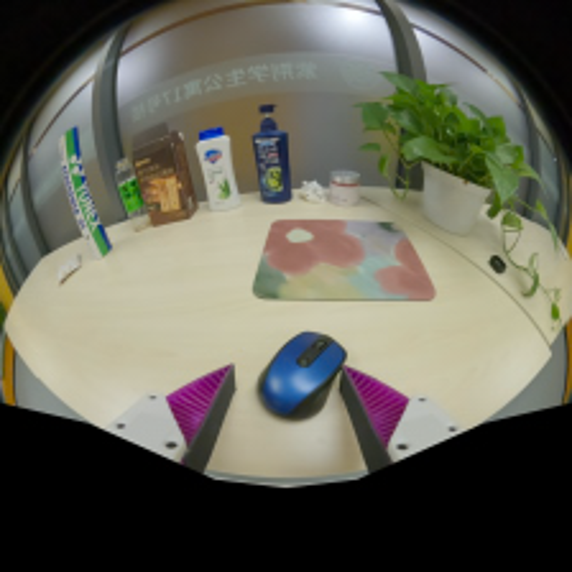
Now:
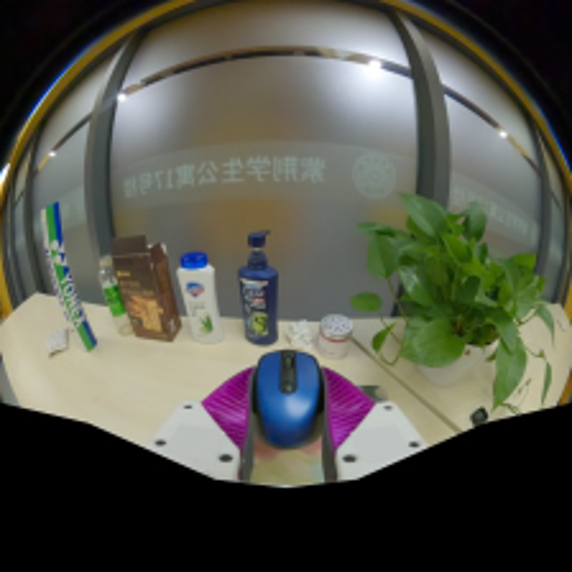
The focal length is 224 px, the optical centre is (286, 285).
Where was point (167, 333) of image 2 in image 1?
[185, 209]
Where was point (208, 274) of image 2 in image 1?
[224, 141]
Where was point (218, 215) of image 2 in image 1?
[225, 112]
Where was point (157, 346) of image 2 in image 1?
[175, 227]
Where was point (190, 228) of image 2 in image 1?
[199, 128]
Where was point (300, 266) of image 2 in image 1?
[304, 146]
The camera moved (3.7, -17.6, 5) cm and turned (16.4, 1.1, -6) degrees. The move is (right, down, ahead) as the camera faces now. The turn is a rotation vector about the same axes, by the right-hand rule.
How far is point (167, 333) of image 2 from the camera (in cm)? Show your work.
Match in image 1: (185, 209)
Lens distortion: too large to triangulate
Depth by eye ≈ 45.7 cm
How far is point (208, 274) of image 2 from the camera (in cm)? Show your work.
Match in image 1: (224, 141)
Lens distortion: too large to triangulate
Depth by eye ≈ 41.1 cm
